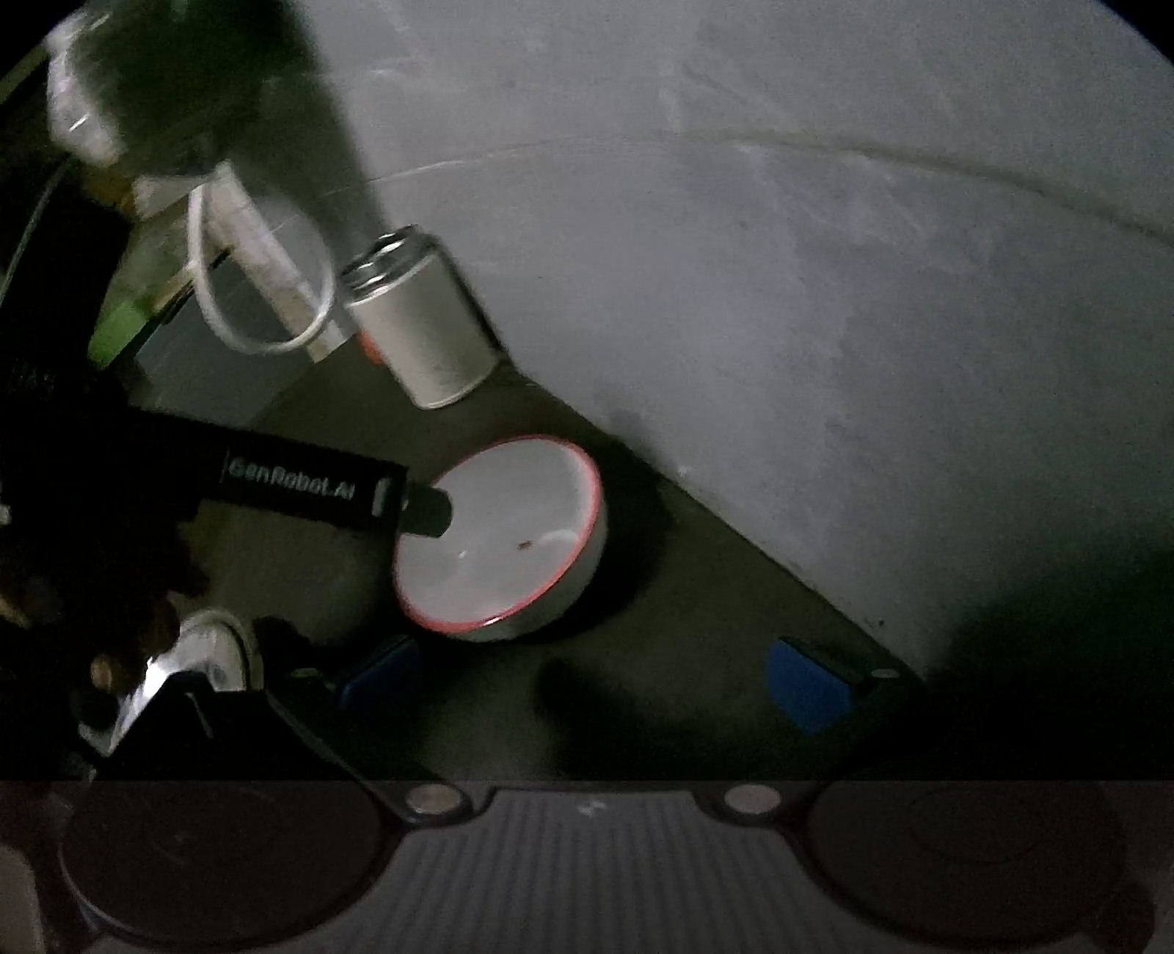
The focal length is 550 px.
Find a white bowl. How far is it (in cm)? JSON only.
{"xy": [519, 508], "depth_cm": 21.0}
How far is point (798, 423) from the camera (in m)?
0.129
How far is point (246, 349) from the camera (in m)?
0.551
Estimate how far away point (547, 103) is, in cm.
11.3
